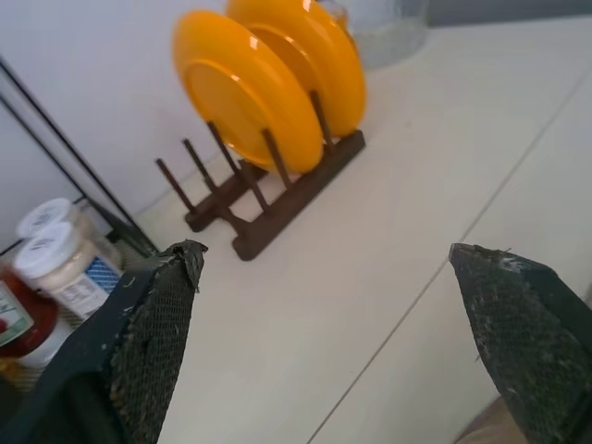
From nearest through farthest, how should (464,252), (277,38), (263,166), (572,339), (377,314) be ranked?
(572,339)
(464,252)
(377,314)
(277,38)
(263,166)

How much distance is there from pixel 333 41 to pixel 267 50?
0.07 metres

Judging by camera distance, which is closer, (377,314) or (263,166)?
(377,314)

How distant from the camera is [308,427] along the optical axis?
231mm

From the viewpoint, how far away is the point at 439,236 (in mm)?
299

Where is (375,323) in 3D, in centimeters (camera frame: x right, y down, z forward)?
(5.8, 7.4, 26.6)

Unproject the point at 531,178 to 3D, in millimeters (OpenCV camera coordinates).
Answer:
(201, -37, 307)

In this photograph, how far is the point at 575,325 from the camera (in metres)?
0.06

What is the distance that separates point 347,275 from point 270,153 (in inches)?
5.71

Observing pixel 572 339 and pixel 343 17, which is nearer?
pixel 572 339

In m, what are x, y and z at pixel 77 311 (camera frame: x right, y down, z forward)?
(-0.206, 0.084, 0.339)

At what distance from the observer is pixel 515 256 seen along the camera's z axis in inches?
3.22

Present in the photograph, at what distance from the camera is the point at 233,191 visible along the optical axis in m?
0.43

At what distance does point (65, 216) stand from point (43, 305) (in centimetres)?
8.5

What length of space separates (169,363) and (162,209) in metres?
0.45

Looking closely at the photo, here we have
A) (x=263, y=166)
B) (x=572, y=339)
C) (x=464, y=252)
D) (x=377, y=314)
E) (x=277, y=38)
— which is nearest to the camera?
(x=572, y=339)

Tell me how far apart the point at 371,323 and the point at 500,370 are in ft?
0.63

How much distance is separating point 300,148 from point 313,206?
65 millimetres

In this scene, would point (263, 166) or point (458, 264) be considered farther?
point (263, 166)

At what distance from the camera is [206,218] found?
1.408ft

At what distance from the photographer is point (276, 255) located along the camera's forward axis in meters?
0.36

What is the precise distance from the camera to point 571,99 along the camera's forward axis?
1.183 feet

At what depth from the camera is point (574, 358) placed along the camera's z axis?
59 millimetres
